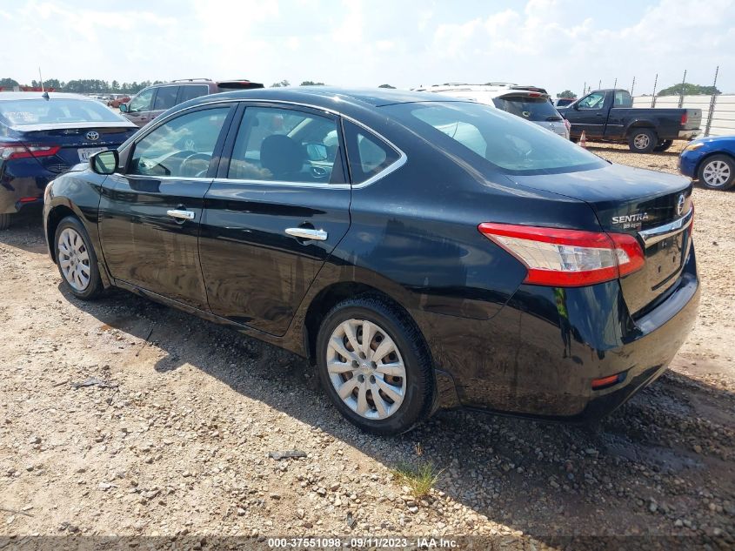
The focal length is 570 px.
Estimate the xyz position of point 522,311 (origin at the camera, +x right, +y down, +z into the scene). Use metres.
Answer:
(0.63, 0.14, 2.30)

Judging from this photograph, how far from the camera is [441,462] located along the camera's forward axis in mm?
2797

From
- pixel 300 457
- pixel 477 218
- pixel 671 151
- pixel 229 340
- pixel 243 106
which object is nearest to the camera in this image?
pixel 477 218

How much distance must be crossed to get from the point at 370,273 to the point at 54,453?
1.85 meters

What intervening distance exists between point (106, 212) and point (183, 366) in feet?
4.37

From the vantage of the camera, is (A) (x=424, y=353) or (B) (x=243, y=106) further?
(B) (x=243, y=106)

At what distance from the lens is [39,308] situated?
4707mm

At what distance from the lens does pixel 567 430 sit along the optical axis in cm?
304

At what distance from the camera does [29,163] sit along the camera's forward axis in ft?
21.4

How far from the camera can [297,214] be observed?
9.77ft

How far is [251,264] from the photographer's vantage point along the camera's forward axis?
322 cm

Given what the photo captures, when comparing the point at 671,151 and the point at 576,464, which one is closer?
the point at 576,464

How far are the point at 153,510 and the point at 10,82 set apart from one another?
2169 inches

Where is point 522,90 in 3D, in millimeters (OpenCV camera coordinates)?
(2786, -3334, 10219)

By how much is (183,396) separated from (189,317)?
4.06 feet

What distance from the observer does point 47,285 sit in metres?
5.25

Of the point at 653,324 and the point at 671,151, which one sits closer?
the point at 653,324

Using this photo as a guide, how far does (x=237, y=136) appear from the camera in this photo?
3.43 meters

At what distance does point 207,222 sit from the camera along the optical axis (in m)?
3.41

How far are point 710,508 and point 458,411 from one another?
1153mm

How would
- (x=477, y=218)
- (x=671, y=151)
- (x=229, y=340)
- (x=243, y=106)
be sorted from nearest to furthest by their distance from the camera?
(x=477, y=218) < (x=243, y=106) < (x=229, y=340) < (x=671, y=151)

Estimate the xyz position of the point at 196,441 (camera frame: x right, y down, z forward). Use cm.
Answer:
(-90, 87, 298)

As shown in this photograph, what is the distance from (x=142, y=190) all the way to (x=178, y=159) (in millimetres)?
346
